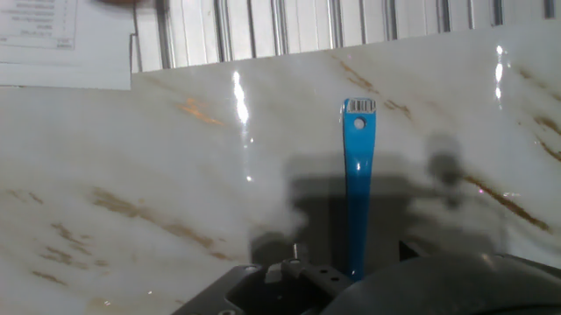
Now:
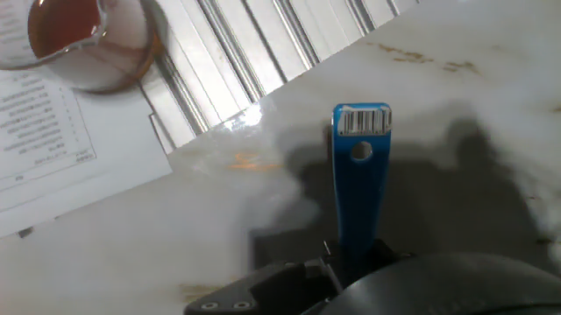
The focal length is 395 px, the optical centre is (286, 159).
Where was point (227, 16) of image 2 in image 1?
out of view
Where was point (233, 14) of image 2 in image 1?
out of view
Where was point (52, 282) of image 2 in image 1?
out of view
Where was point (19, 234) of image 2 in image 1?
out of view
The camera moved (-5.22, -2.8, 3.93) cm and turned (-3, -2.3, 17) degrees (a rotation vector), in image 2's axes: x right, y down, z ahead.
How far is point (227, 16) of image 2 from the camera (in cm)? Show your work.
In image 1: out of view, so can't triangulate
Depth by eye ≈ 26.9 cm
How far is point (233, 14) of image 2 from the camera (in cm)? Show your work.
In image 1: out of view, so can't triangulate
Depth by eye ≈ 26.9 cm
